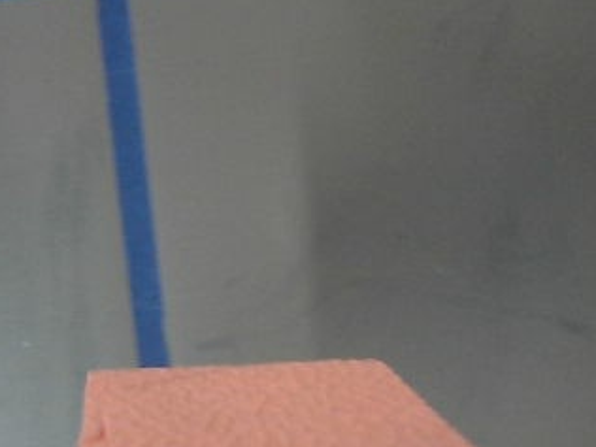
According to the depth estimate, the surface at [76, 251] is 26.9 cm from the camera.
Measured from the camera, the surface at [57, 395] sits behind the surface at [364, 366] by 10.3 cm.
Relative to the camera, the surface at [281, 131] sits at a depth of 27.0 cm.
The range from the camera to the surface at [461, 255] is 27.7 cm.
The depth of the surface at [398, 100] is 27.2 cm.
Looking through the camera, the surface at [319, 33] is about 26.8 cm away.
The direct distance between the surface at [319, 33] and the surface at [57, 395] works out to 14.0 cm.
